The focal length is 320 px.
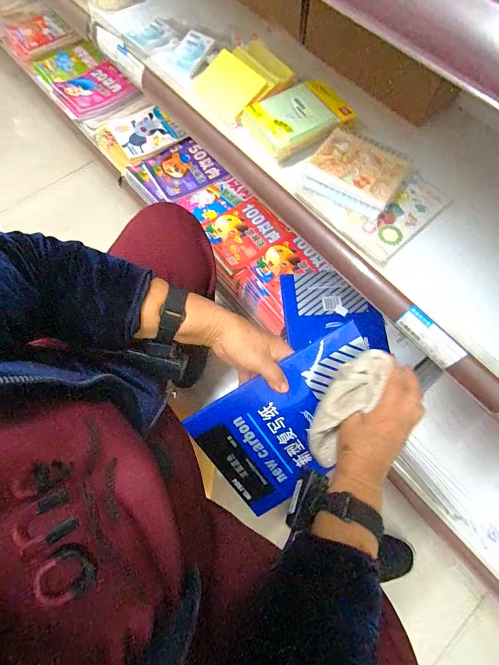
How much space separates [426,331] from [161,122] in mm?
814

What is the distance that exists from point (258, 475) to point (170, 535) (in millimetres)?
218

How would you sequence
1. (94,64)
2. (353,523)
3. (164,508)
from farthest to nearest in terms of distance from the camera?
(94,64) → (353,523) → (164,508)

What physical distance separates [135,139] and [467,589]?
1.284 meters

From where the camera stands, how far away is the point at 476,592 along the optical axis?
0.683 meters

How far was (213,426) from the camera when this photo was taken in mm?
425

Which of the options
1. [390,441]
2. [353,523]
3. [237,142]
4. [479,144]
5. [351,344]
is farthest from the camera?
[479,144]

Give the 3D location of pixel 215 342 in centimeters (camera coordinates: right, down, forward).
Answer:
(-4.1, 1.3, 39.6)

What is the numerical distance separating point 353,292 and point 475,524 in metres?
0.462

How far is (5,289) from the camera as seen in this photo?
258mm

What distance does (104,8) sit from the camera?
60.2 centimetres

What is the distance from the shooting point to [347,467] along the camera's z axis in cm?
36.0

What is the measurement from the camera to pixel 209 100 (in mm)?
504

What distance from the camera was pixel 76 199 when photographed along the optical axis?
1.196 metres

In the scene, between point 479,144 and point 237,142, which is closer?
point 237,142

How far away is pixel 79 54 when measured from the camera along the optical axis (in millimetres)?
1012

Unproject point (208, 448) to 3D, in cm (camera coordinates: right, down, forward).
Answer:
(-5.4, 15.5, 43.3)

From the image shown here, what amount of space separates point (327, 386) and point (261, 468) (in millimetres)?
152

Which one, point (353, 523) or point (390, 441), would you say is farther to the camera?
point (390, 441)

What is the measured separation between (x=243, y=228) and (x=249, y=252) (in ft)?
0.223

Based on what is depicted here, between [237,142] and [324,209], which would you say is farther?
[237,142]

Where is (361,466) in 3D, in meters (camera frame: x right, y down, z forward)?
(0.122, 0.147, 0.353)

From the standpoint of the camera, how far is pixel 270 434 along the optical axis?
43.6cm
